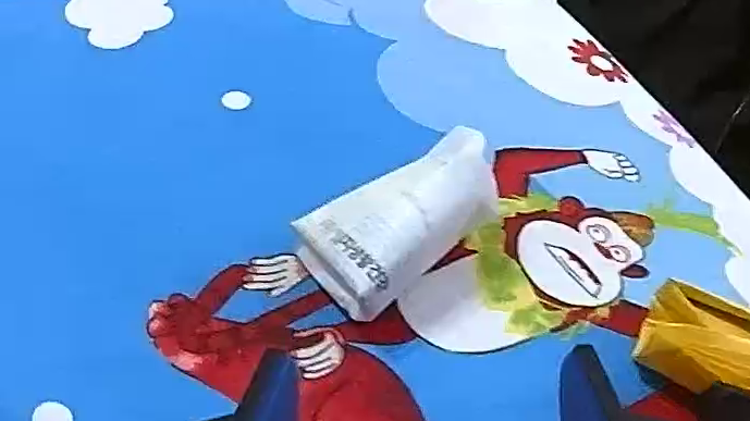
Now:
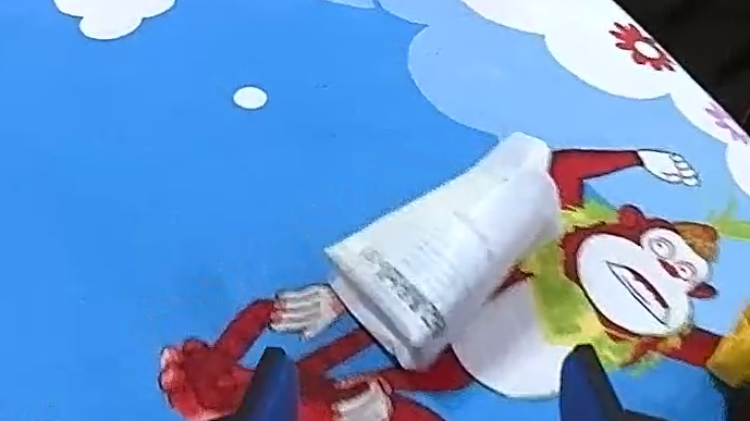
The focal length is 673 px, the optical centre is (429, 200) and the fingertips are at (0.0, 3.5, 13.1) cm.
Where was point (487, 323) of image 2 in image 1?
[430, 289]
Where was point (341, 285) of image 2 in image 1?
[304, 252]
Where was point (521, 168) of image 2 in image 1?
[460, 154]
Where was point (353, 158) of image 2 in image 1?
[323, 152]
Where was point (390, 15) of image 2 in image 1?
[364, 32]
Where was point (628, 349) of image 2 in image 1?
[559, 317]
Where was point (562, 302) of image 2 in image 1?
[501, 276]
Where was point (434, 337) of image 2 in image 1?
[378, 290]
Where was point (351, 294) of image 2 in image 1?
[312, 259]
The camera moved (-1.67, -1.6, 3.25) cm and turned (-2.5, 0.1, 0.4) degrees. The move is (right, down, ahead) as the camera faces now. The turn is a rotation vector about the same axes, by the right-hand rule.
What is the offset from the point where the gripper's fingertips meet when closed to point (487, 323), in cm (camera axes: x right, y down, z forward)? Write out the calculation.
Match in image 1: (430, 289)
Lens distortion: small
Corrected for the turn = (430, 289) rotated by (2.5, -0.1, -0.4) degrees = (429, 259)
Parallax in y = 259 − 323 = -64 px
Pixels from centre = 259 − 200 = 59 px
Depth = (focal length × move down − pixels from centre × move ahead) ÷ parallax = (673 × (-1.6) − 59 × 3.25) ÷ (-64) = (-1076.8 − 191.75) ÷ (-64) = -1268.55 ÷ (-64) = 19.8 cm
Right of the camera = (x − centre x) × depth ÷ focal length = (487 − 429) × 19.8 ÷ 673 = 1.7 cm
Down from the camera = (y − centre y) × depth ÷ focal length = (323 − 200) × 19.8 ÷ 673 = 3.6 cm
From the fingertips = (right, down, depth) − fingertips = (1.7, 3.6, 19.8) − (0.0, 3.5, 13.1) = (1.7, 0.1, 6.7) cm
Between the fingers? no
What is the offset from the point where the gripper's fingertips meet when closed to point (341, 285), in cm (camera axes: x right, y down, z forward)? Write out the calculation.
Match in image 1: (304, 252)
Lens distortion: small
Corrected for the turn = (304, 252) rotated by (2.5, -0.1, -0.4) degrees = (303, 223)
Parallax in y = 223 − 285 = -62 px
Pixels from centre = 223 − 200 = 23 px
Depth = (focal length × move down − pixels from centre × move ahead) ÷ parallax = (673 × (-1.6) − 23 × 3.25) ÷ (-62) = (-1076.8 − 74.75) ÷ (-62) = -1151.55 ÷ (-62) = 18.6 cm
Right of the camera = (x − centre x) × depth ÷ focal length = (341 − 429) × 18.6 ÷ 673 = -2.4 cm
Down from the camera = (y − centre y) × depth ÷ focal length = (285 − 200) × 18.6 ÷ 673 = 2.3 cm
From the fingertips = (right, down, depth) − fingertips = (-2.4, 2.3, 18.6) − (0.0, 3.5, 13.1) = (-2.4, -1.2, 5.5) cm
Between the fingers? no
